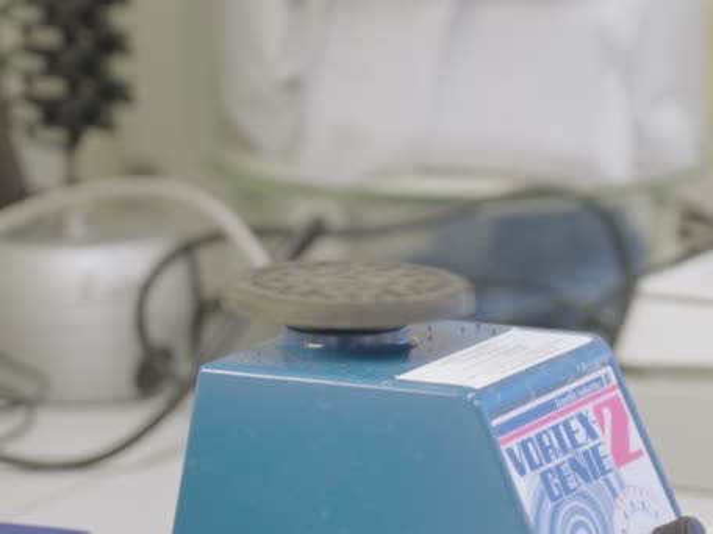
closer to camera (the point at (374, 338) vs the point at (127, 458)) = The point at (374, 338).
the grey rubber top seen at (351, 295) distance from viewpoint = 27.1 inches.
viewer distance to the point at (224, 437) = 27.0 inches.
